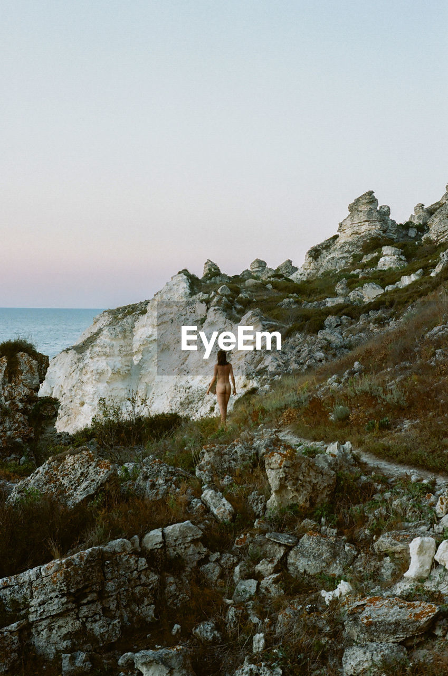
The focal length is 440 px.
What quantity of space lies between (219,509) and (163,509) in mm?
746

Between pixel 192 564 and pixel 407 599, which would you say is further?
pixel 192 564

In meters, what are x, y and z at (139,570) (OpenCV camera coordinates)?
(-0.94, 2.58, 4.89)

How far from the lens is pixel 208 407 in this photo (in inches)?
829

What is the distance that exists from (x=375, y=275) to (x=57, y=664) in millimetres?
38199

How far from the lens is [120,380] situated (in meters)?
29.7

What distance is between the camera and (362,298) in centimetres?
3145

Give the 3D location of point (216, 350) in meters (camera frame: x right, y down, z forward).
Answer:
(-0.46, 0.72, 25.70)

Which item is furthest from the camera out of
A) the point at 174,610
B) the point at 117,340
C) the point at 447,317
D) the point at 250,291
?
the point at 250,291

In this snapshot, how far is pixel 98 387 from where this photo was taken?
29.0 metres

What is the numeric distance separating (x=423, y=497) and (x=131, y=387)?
2514 cm

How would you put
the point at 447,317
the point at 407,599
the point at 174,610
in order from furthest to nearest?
the point at 447,317 > the point at 174,610 > the point at 407,599

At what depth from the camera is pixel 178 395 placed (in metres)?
24.8

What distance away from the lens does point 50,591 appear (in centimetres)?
440

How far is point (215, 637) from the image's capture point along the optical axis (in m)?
4.27

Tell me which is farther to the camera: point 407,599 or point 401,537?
point 401,537

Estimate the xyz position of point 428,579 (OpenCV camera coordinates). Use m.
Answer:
(1.94, 2.29, 4.18)

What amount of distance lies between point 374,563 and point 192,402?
1868 centimetres

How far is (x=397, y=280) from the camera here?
33719 mm

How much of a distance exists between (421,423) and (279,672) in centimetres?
590

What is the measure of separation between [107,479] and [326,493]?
3080 millimetres

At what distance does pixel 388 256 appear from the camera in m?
45.1

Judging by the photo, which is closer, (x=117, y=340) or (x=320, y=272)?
(x=117, y=340)
